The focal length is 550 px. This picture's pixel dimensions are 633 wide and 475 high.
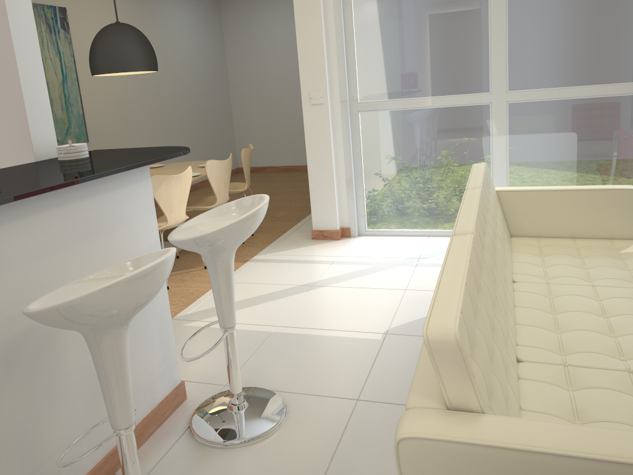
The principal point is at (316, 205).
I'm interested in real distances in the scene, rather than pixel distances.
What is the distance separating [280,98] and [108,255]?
25.0 ft

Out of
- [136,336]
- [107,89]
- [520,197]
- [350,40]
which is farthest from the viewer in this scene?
[107,89]

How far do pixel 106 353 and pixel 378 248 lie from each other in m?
3.44

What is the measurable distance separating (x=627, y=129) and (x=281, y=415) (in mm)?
3642

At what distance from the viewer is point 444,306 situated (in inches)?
51.5

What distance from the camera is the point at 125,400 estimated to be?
170 centimetres

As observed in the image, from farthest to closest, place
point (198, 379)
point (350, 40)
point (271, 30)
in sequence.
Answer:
point (271, 30) → point (350, 40) → point (198, 379)

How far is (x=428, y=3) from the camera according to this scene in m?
4.65

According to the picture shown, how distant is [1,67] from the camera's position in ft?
8.44

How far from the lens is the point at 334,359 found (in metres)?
2.97

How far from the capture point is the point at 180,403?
2.66 meters

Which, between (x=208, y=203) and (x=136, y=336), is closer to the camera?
(x=136, y=336)

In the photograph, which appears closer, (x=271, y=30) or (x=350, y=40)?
(x=350, y=40)

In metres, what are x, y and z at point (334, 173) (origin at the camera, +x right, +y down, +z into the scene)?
(0.17, -0.30, 5.13)

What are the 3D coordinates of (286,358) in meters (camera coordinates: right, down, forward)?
(-0.17, 0.85, 3.03)

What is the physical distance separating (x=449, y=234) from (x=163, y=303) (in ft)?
10.4

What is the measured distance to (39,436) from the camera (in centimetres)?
187

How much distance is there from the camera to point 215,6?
9341 mm

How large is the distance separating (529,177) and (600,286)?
2.33m

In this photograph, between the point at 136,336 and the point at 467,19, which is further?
the point at 467,19

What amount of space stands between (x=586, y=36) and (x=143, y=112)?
5457mm

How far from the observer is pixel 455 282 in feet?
4.74

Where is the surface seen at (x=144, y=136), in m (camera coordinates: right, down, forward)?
(-2.34, -0.93, 7.47)
